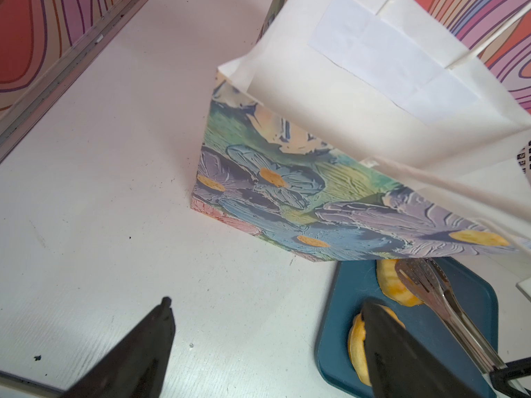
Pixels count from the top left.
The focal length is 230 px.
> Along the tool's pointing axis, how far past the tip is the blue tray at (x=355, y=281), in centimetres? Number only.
21.4
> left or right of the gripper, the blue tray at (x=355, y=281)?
right
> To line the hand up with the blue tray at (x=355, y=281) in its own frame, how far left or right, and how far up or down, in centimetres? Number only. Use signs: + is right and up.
(14.8, -21.4)
